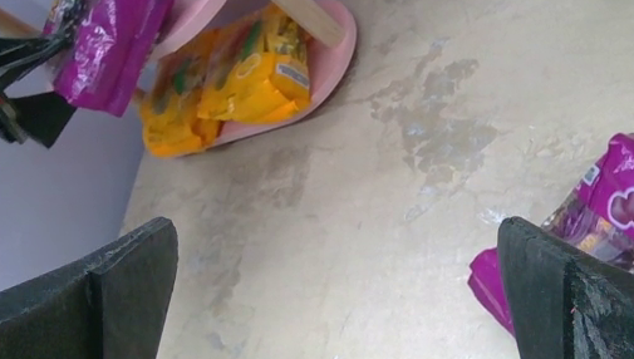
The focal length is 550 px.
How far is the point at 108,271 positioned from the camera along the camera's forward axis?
4.22 inches

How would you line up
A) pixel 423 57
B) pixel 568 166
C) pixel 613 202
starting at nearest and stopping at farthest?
1. pixel 613 202
2. pixel 568 166
3. pixel 423 57

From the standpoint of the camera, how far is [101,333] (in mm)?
104

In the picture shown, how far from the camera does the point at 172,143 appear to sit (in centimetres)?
73.3

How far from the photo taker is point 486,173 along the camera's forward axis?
1.519ft

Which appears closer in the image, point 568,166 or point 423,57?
point 568,166

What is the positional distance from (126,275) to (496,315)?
0.303 m

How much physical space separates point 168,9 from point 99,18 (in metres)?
0.064

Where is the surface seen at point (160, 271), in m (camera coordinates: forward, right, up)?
(0.137, -0.039, -0.023)

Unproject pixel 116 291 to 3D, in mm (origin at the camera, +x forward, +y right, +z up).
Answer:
(110, -40, -22)

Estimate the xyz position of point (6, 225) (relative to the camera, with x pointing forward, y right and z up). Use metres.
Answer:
(0.771, -0.429, -0.063)

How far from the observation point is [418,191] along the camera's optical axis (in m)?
0.505

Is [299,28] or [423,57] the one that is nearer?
[423,57]

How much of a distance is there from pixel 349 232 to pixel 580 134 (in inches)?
9.10

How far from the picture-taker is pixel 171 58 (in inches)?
30.22

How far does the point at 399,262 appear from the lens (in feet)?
1.596

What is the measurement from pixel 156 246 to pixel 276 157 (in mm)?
539

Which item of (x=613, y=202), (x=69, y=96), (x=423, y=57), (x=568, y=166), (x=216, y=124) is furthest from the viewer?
(x=216, y=124)

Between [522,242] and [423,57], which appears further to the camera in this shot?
[423,57]

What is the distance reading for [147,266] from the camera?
0.127 metres

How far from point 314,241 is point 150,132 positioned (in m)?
0.326

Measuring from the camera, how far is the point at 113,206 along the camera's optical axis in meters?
0.893

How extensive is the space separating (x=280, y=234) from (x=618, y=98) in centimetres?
36.1
